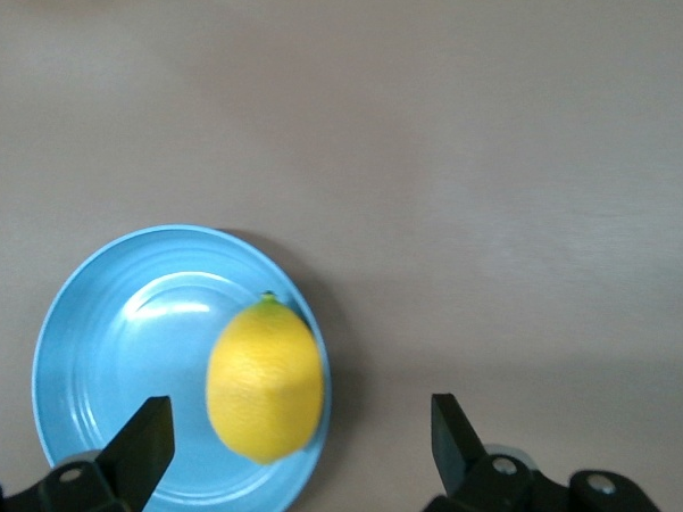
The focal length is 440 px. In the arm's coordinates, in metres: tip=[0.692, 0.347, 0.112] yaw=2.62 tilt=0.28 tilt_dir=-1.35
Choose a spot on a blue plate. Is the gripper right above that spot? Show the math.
Blue plate: at (133, 324)
Where the gripper would land: (349, 352)
Offset right in the picture ~ -0.143 m
Offset up in the picture ~ 0.017 m
Picture right, in the arm's axes = (cos(yaw), sin(yaw)) = (cos(2.62), sin(2.62)) = (-0.867, 0.498)
Picture up, in the arm's axes = (-sin(yaw), cos(yaw)) = (-0.498, -0.867)
Move = offset right * picture right + offset up * picture up = -0.143 * (-0.867, 0.498) + 0.017 * (-0.498, -0.867) = (0.116, -0.086) m
Target = tip + move = (0.692, 0.347) + (0.116, -0.086) = (0.808, 0.261) m
Distance to move = sqrt(0.116**2 + (-0.086)**2) = 0.144 m
Lined up (within 0.02 m)? 0.144 >= 0.02, so no
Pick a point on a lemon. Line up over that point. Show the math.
Lemon: at (265, 380)
Where the gripper would land: (349, 352)
Offset right in the picture ~ -0.035 m
Offset up in the picture ~ -0.007 m
Picture right, in the arm's axes = (cos(yaw), sin(yaw)) = (cos(2.62), sin(2.62)) = (-0.867, 0.498)
Picture up, in the arm's axes = (-sin(yaw), cos(yaw)) = (-0.498, -0.867)
Move = offset right * picture right + offset up * picture up = -0.035 * (-0.867, 0.498) + (-0.007) * (-0.498, -0.867) = (0.034, -0.011) m
Target = tip + move = (0.692, 0.347) + (0.034, -0.011) = (0.726, 0.336) m
Distance to move = sqrt(0.034**2 + (-0.011)**2) = 0.036 m
Lined up before moving (within 0.02 m)? 0.036 >= 0.02, so no
